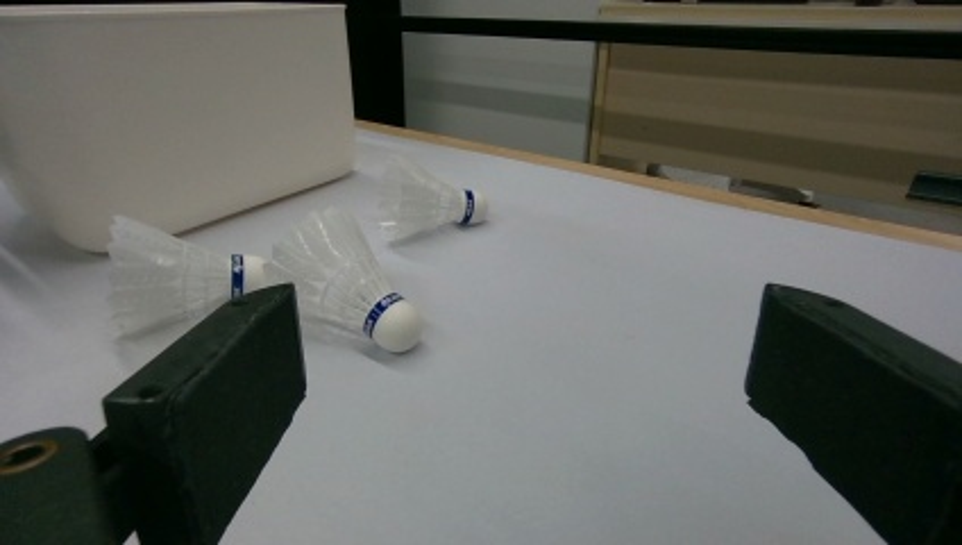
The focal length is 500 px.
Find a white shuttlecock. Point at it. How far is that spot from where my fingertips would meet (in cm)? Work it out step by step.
Where the fingertips would meet: pixel (519, 300), depth ≈ 11.2 cm
White shuttlecock: pixel (323, 260), depth ≈ 25.4 cm
Forward = object depth - fingertip depth = 25.4 - 11.2 = 14.2 cm
Right of the fingertips ≈ -9.0 cm
Down from the fingertips ≈ -1.3 cm
Total distance = √(forward² + right² + down²) = √(14.2² + (-9.0)² + (-1.3)²) = 16.9 cm
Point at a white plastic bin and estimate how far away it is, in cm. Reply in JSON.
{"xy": [178, 107], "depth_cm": 32.8}
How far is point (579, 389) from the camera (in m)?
0.223
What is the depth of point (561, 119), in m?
1.571
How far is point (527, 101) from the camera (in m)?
1.606
